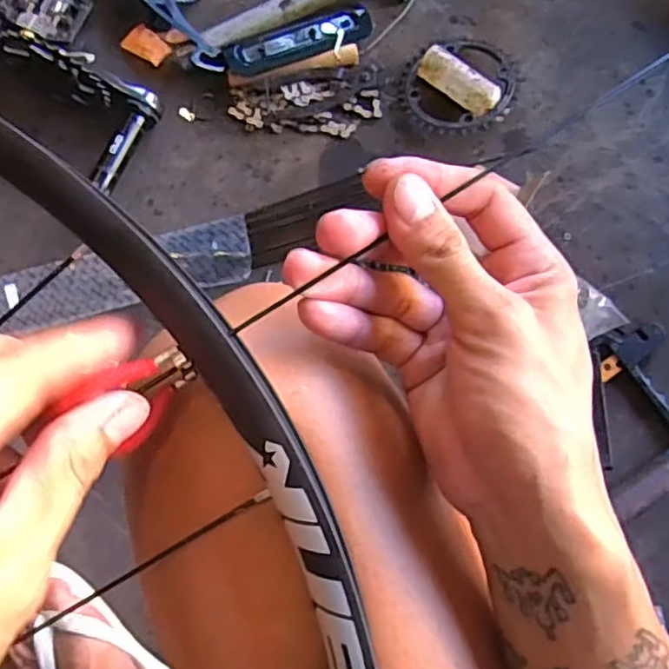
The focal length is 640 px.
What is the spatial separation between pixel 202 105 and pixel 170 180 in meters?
0.098

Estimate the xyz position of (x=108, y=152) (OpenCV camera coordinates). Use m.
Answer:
(-0.257, -0.207, 0.727)

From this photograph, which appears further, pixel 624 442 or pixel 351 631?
pixel 624 442

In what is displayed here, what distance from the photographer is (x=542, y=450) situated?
22.1 centimetres

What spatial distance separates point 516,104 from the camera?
0.756 meters

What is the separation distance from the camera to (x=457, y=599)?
26.7 centimetres

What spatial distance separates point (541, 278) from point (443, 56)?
22.13 inches

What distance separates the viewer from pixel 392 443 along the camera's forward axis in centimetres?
26.7

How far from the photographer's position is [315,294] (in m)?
0.241

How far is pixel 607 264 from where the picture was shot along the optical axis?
2.373ft

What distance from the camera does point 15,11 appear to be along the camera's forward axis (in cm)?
77.9

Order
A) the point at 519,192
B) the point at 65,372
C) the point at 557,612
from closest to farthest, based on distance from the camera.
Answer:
the point at 65,372 < the point at 557,612 < the point at 519,192

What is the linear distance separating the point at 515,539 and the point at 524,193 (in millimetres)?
573

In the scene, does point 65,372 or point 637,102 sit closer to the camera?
point 65,372

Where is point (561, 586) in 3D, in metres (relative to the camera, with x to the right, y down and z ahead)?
(0.083, 0.093, 0.235)

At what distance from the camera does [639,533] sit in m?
0.662

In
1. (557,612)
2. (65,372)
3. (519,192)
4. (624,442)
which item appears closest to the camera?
(65,372)

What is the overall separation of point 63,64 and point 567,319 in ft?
2.154

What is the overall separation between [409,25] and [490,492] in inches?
27.09

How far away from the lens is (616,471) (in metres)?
0.673

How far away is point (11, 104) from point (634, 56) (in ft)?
2.481

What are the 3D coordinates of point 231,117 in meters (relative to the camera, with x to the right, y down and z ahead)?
(-0.123, -0.259, 0.766)

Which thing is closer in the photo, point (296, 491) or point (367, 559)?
point (296, 491)
